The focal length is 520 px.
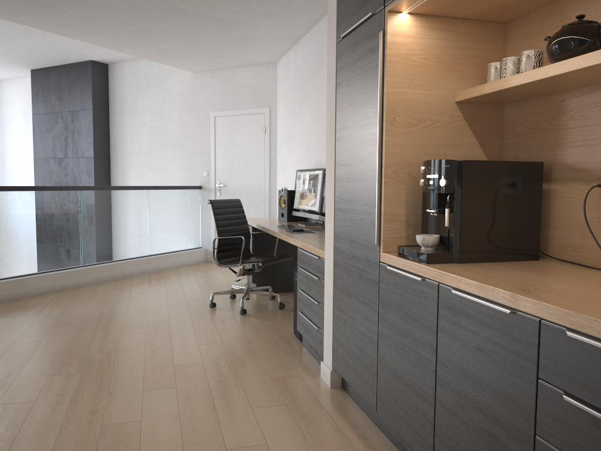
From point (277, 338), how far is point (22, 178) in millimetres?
7678

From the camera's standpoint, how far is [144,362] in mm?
3323

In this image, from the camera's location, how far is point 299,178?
204 inches

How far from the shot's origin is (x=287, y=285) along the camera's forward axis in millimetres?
5482

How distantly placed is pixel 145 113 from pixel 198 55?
1.93 m

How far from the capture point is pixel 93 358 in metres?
3.39

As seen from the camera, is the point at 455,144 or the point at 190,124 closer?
the point at 455,144

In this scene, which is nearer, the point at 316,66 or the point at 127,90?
the point at 316,66

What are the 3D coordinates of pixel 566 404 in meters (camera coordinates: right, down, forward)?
(0.64, 0.43, 1.26)

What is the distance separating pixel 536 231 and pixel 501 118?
0.61 m

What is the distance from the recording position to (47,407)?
2656 millimetres

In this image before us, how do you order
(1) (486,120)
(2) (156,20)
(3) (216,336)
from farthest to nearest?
(2) (156,20) > (3) (216,336) > (1) (486,120)

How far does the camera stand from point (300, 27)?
5215mm

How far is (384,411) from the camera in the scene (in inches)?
89.7

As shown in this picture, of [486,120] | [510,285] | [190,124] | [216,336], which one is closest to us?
[510,285]

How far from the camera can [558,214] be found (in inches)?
81.5

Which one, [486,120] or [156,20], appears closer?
[486,120]

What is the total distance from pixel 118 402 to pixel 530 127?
2403 millimetres

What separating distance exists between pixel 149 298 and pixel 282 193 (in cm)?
169

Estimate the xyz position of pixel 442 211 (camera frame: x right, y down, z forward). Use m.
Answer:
(0.56, -0.06, 2.06)

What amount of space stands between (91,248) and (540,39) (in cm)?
514

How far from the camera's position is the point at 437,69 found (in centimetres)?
228

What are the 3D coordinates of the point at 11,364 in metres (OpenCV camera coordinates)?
(-1.82, 0.87, 3.27)
